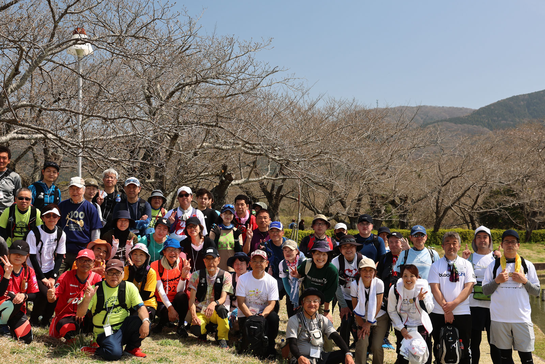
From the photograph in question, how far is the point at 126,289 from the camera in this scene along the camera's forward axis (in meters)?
5.11

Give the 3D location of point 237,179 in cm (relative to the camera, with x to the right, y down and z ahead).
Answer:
(-119, -7, 1536)

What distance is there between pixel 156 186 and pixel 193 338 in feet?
16.3

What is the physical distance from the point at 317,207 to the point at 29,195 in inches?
598

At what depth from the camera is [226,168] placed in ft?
44.3

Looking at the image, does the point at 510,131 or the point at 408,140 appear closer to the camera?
the point at 408,140

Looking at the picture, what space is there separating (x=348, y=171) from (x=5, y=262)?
1134 cm

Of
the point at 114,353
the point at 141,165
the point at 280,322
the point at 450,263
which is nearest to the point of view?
the point at 114,353

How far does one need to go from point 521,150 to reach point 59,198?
1204 inches

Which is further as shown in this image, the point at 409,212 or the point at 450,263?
the point at 409,212

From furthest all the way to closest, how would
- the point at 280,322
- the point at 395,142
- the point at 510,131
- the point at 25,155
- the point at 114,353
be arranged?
1. the point at 510,131
2. the point at 395,142
3. the point at 25,155
4. the point at 280,322
5. the point at 114,353

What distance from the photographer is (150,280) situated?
18.9ft

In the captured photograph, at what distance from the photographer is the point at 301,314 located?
18.0 feet

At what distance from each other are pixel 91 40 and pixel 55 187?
2250mm

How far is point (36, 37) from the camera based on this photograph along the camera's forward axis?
7.45 m

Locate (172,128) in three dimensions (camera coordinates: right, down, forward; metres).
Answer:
(-1.96, -1.04, 8.87)

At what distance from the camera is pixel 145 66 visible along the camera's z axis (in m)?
9.13

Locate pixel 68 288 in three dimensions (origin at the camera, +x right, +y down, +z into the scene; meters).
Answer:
(-2.40, 1.26, 5.30)

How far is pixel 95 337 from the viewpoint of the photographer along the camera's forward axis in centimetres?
504

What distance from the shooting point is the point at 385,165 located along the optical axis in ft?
53.0

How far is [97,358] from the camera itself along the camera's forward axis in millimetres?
4931

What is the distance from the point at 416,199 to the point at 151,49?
16.6 metres

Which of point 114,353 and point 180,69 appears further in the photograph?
point 180,69
